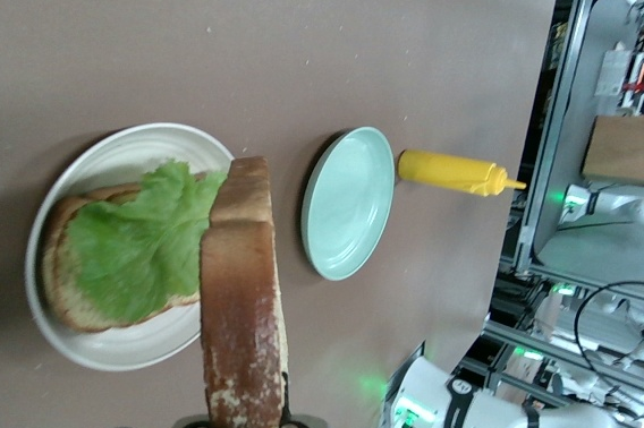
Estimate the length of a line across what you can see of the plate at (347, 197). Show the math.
True size ≈ 20.0 cm
Opposite edges: (328, 279), (366, 127)
Size in the image = √((366 − 328)² + (279 − 127)²) = 157 px
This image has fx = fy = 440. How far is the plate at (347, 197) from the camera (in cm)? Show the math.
Distance = focal length × true size ÷ size in the image = 440 × 20.0 ÷ 157 = 56.1 cm
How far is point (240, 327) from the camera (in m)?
0.103
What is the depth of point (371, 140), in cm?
57.8
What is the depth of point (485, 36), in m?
0.866
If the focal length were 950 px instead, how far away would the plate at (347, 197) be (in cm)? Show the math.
Distance = focal length × true size ÷ size in the image = 950 × 20.0 ÷ 157 = 121.0 cm
